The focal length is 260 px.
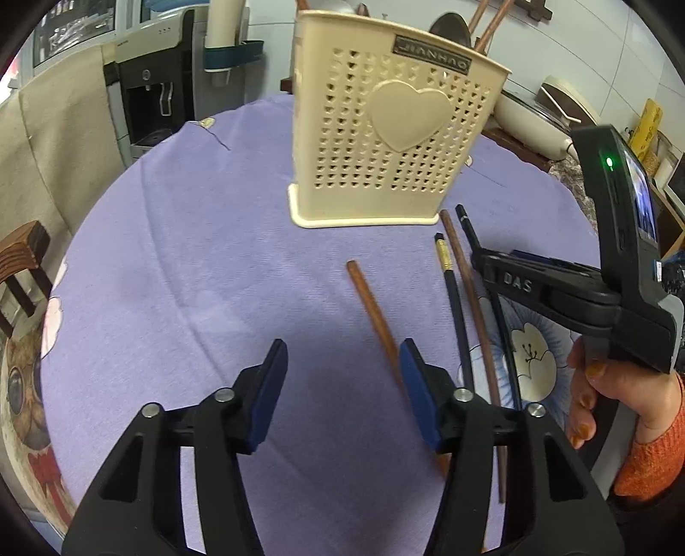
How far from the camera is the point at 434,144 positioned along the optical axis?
16.0cm

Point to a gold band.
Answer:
[445,255]

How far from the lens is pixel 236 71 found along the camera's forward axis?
561 mm

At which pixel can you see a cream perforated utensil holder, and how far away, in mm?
(385, 145), 156 mm

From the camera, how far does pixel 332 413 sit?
0.123 metres

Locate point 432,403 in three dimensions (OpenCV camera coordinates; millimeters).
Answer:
(29, 40, 73)

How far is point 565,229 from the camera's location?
27.4cm

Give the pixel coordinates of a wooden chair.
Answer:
[22, 264]

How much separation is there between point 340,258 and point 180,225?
13.4 centimetres

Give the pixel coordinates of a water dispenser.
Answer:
(150, 90)

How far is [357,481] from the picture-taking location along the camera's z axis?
0.101m

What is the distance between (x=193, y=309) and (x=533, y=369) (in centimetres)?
24.1

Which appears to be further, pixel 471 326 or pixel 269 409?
pixel 471 326

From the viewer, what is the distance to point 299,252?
18.4cm

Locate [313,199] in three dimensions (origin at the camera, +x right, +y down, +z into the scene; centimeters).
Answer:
(-2.1, -5.6, 18.4)

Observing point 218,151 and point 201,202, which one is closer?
point 201,202

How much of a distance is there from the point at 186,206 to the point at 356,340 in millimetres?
181

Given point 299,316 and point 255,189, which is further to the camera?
point 255,189

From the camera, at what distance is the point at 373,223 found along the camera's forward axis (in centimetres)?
21.1

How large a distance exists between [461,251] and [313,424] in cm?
17.4

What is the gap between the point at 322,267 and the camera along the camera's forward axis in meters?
0.179
